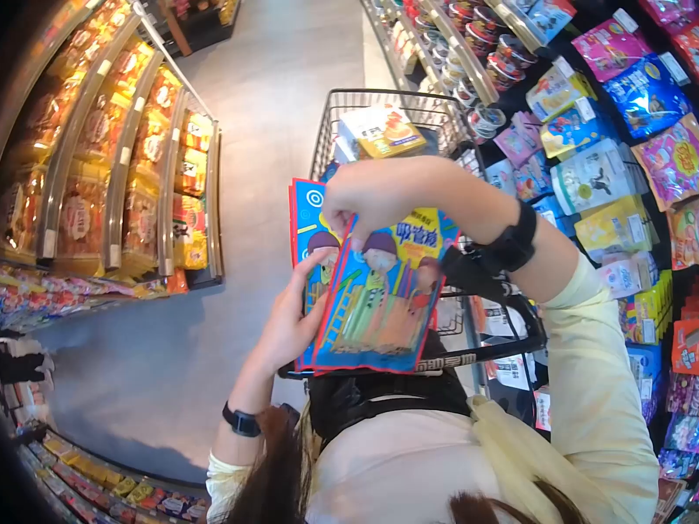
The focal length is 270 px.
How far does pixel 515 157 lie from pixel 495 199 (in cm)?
100.3

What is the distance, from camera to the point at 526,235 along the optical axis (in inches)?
7.43

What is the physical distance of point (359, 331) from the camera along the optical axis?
32.2cm

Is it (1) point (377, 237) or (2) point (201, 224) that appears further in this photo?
(2) point (201, 224)

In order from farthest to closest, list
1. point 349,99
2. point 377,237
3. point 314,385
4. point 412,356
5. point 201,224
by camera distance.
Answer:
point 201,224 → point 349,99 → point 314,385 → point 412,356 → point 377,237

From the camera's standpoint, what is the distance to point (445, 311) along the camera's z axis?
78.6 cm

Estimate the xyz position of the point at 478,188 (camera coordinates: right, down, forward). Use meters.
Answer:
(0.104, -0.060, 0.194)

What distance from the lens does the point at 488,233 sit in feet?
0.668

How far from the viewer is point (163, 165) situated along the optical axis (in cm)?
91.4

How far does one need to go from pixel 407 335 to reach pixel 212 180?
1434 millimetres

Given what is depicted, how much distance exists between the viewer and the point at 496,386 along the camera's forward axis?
1.166m

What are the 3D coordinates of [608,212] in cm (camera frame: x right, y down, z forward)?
(70.2, -14.4, 46.8)

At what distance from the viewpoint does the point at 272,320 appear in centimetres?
30.9

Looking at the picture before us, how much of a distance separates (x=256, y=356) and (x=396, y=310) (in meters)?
0.184

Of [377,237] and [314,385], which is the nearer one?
[377,237]

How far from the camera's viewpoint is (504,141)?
88.5cm

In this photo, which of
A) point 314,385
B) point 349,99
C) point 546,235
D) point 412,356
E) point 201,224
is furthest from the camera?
point 201,224

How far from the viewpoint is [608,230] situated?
476 millimetres

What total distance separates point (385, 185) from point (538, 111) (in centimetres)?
82.4

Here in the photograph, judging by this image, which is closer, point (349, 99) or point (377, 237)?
point (377, 237)

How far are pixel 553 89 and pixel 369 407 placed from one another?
38.41 inches

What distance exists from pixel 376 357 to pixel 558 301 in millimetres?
237

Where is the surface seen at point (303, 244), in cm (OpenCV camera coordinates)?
(-6.1, -2.3, 34.8)
